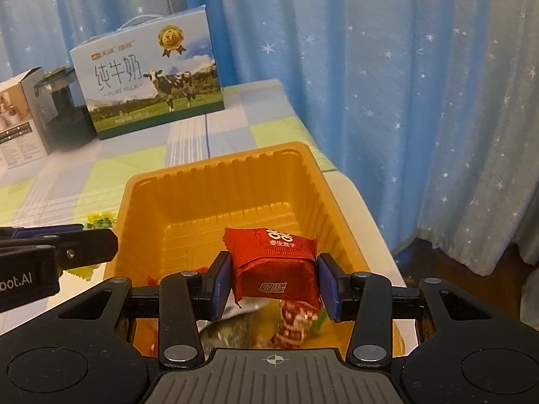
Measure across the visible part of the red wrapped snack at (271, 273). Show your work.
Real size ≈ 3.0 cm
Endpoints: (270, 298), (274, 230)
Apparent size = √((274 - 270)² + (298 - 230)²) = 68 px
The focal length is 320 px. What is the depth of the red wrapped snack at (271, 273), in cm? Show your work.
Distance from the camera = focal length · real size / apparent size = 320 · 3.0 / 68 = 14.1 cm
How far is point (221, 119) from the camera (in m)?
0.594
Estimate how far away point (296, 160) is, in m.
0.366
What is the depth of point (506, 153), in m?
0.772
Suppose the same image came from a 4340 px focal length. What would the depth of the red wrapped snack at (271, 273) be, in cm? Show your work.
Distance from the camera = focal length · real size / apparent size = 4340 · 3.0 / 68 = 191.5 cm
